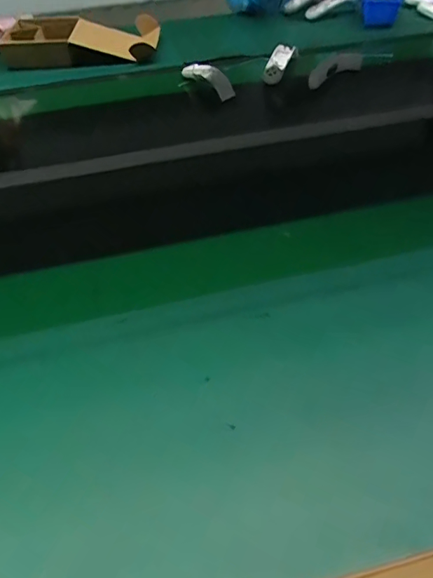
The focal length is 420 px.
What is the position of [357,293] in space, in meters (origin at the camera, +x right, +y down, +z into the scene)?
(0.222, 0.007, 0.662)

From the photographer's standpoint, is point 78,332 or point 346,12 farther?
point 346,12

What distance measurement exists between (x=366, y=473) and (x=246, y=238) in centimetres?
41.7

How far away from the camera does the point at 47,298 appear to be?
642 millimetres

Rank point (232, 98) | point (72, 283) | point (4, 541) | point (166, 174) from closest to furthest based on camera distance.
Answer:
point (4, 541)
point (72, 283)
point (232, 98)
point (166, 174)

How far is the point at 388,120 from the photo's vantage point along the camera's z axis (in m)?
1.022

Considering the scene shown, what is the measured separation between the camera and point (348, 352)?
62.7 centimetres

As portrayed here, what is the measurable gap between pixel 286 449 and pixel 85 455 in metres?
0.293

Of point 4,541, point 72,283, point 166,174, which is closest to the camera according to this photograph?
point 4,541

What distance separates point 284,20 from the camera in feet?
4.590

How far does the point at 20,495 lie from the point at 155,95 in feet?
3.478

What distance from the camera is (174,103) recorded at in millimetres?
1226

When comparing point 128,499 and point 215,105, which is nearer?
point 128,499

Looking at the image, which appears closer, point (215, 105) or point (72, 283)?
point (72, 283)

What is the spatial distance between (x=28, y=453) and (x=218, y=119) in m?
0.963

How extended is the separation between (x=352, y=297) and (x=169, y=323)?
0.289 metres

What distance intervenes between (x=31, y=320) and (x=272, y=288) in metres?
0.368

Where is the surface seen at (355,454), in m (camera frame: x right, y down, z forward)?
(0.192, 0.228, 0.580)

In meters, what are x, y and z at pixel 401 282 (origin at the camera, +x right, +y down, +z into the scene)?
(0.295, -0.011, 0.669)

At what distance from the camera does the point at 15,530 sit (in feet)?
1.818

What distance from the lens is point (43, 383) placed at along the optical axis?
61.9cm

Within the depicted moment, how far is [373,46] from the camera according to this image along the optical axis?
1289 millimetres

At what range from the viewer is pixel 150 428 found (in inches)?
24.82
